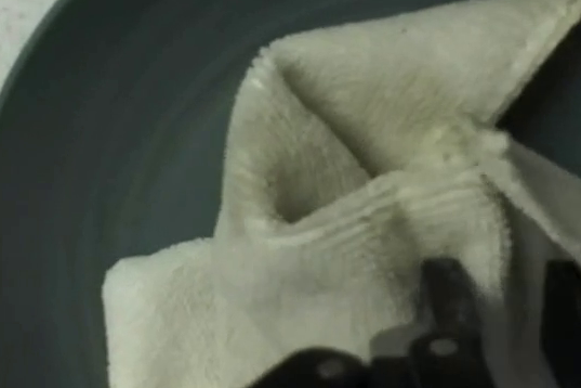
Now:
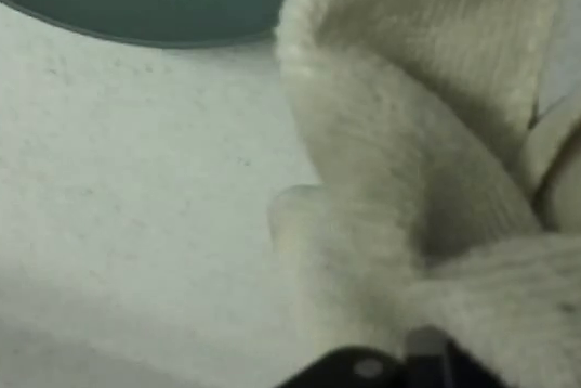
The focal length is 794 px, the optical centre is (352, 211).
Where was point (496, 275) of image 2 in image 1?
moved
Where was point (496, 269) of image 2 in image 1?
moved
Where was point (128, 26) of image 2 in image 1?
out of view
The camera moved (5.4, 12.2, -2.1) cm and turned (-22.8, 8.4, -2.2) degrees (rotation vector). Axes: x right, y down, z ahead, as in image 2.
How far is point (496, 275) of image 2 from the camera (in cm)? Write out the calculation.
Match in image 1: it moved, so can't triangulate
Estimated depth ≈ 14.2 cm
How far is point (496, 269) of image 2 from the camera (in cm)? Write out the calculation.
Match in image 1: it moved, so can't triangulate
Estimated depth ≈ 14.3 cm
